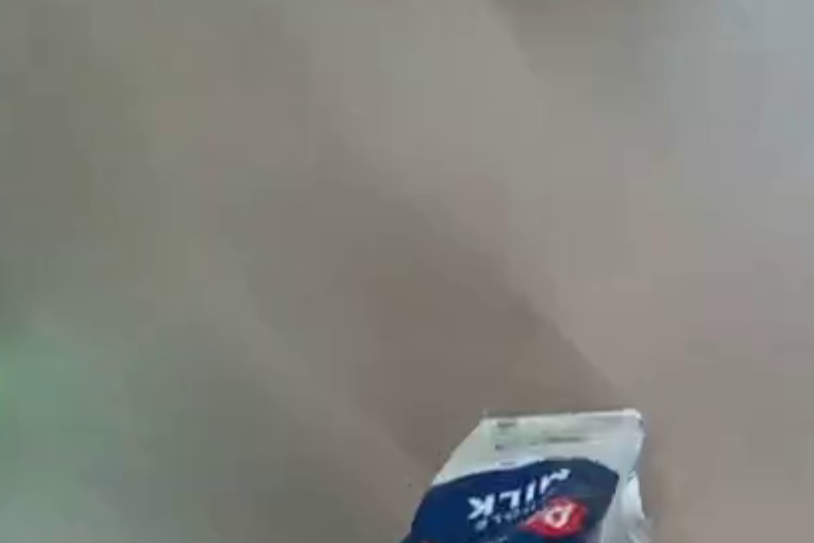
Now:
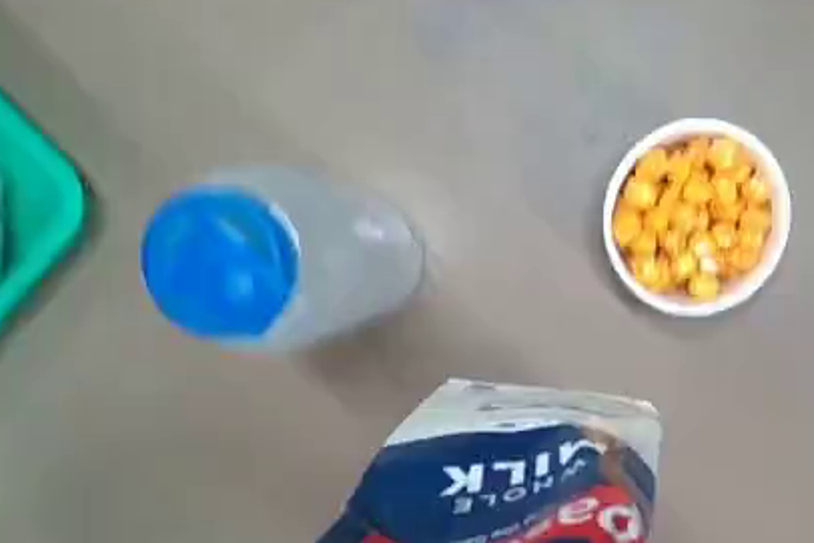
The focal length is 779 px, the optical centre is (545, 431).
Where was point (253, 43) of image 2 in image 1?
out of view
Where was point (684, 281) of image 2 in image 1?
out of view
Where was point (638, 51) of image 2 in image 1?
out of view
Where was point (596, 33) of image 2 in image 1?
out of view
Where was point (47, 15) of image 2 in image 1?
out of view
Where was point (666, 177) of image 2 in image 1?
out of view
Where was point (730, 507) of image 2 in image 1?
out of view
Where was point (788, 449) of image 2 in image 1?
out of view
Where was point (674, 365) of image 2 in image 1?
out of view
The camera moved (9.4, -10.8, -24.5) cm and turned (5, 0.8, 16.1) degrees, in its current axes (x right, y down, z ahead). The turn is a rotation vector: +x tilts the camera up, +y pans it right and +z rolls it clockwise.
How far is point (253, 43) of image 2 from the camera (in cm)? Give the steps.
Match in image 1: out of view, so can't triangulate
Estimated depth ≈ 52.6 cm
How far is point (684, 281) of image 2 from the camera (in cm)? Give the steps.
Match in image 1: out of view, so can't triangulate
Estimated depth ≈ 50.7 cm
